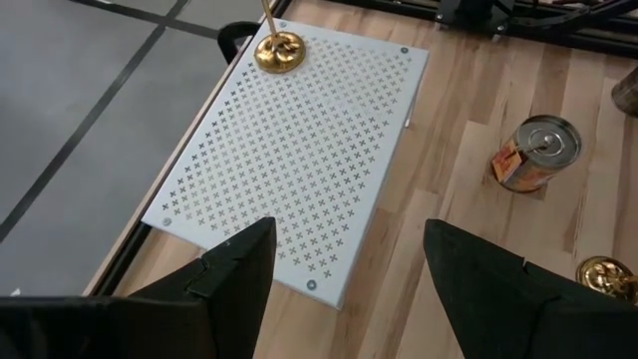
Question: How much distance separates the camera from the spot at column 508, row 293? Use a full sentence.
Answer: The distance from the camera to the spot at column 508, row 293 is 0.06m.

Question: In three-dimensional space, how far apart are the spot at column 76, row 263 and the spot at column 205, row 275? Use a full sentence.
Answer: The actual distance between the spot at column 76, row 263 and the spot at column 205, row 275 is close to 1.75m.

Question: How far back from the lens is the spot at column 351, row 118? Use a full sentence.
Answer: The spot at column 351, row 118 has a depth from the camera of 0.37m.

